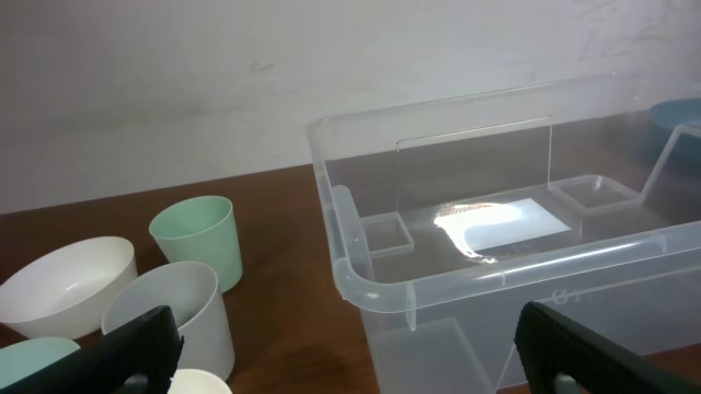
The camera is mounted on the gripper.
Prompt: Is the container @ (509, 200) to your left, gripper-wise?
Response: no

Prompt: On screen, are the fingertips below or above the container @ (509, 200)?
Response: The fingertips appear below the container @ (509, 200) in the picture.

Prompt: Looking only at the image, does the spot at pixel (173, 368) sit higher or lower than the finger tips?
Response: In the image, the spot at pixel (173, 368) appears lower than the finger tips.

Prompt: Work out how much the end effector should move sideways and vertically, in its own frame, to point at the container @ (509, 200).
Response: It's 19.7 cm to the right and 12.7 cm down.

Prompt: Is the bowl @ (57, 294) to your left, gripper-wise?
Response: yes

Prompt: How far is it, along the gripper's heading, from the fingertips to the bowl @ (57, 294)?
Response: Close to 21.7 cm.

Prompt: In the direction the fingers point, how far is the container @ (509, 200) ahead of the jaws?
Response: About 32.8 cm.

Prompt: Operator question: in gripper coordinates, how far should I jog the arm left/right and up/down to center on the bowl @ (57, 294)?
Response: Aligning the claw with the bowl @ (57, 294) in the gripper frame takes 31.2 cm to the left and 18.4 cm down.

